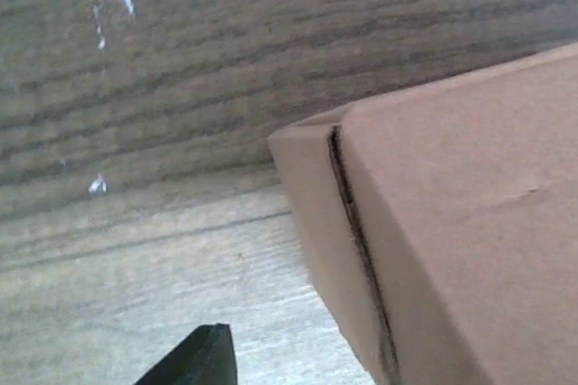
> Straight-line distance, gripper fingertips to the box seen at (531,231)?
Approximately 0.04 m
